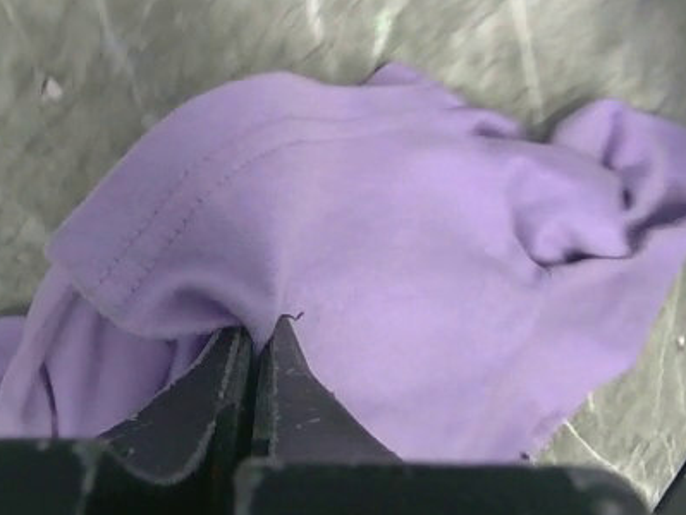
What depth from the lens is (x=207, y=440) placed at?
3.10 inches

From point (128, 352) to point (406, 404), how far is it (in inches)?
4.52

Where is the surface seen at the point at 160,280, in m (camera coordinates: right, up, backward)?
(-0.043, -0.006, -0.157)

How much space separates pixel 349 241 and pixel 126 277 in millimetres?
93

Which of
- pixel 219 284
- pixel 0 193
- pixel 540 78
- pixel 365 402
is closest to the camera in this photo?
pixel 219 284

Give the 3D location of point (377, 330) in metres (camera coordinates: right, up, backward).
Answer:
(0.012, -0.027, -0.251)

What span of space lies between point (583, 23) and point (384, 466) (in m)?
0.350

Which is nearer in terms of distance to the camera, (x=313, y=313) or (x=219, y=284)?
(x=219, y=284)

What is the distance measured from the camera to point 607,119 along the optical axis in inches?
13.17

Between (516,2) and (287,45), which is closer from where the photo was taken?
(287,45)

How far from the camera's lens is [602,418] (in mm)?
393

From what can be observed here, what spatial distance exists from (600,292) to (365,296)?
13.4 centimetres

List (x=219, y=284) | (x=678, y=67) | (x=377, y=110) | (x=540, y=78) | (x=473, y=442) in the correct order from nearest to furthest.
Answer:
(x=219, y=284), (x=377, y=110), (x=473, y=442), (x=540, y=78), (x=678, y=67)

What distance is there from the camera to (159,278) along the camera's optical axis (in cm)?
15.8

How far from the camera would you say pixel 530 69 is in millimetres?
324

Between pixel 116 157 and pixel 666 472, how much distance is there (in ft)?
1.282

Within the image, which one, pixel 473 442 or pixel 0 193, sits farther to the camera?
pixel 473 442

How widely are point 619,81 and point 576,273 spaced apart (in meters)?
0.120

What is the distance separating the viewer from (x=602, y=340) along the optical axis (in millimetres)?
330

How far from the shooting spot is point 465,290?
0.884 ft

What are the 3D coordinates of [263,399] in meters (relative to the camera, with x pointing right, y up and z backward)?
(-0.011, -0.020, -0.095)

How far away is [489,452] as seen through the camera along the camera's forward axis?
31.0 centimetres

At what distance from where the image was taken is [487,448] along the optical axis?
309 millimetres
